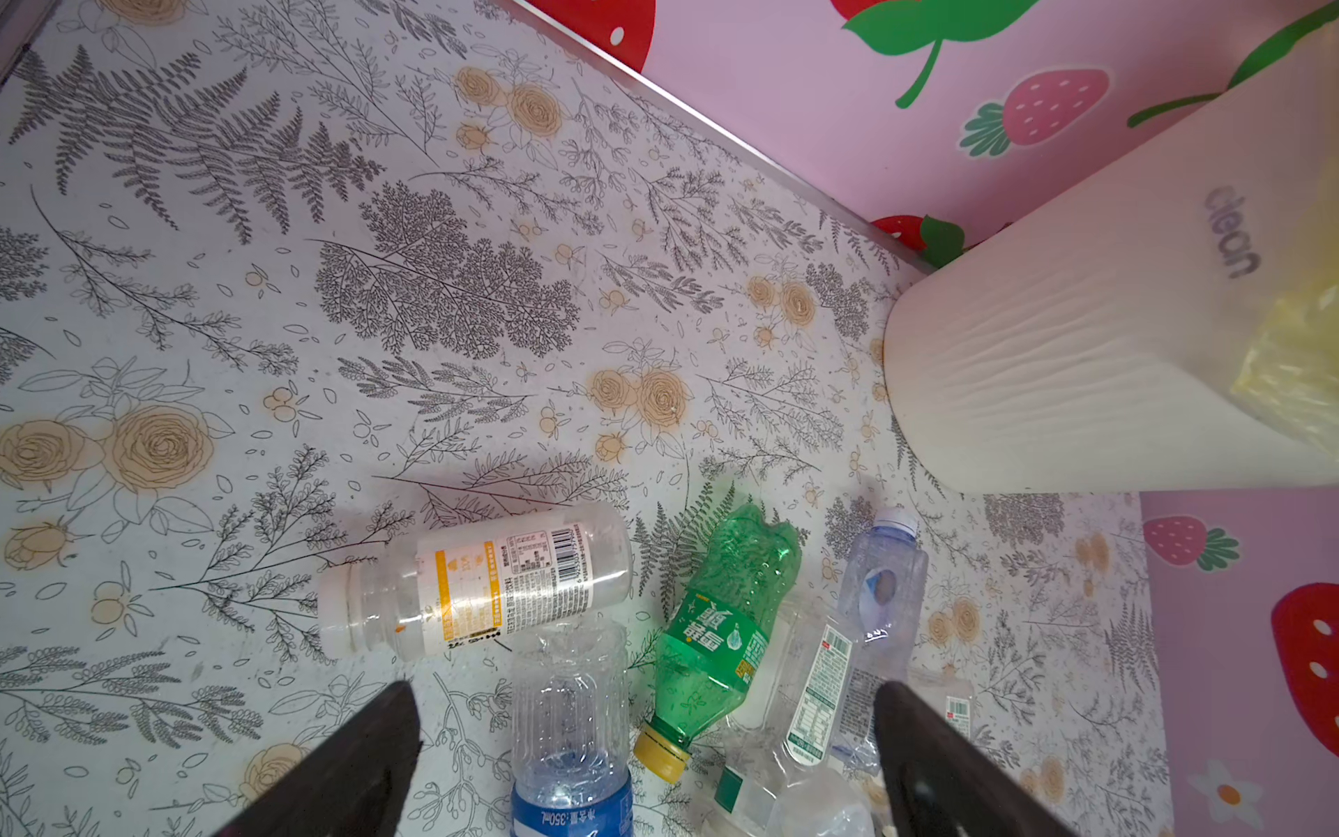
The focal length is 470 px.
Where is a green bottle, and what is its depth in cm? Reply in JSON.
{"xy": [713, 640], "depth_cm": 27.5}
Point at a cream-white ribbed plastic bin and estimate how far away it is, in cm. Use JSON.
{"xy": [1062, 353], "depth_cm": 32.7}
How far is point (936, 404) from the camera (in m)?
0.42
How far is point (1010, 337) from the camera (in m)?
0.36
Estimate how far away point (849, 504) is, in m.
0.42
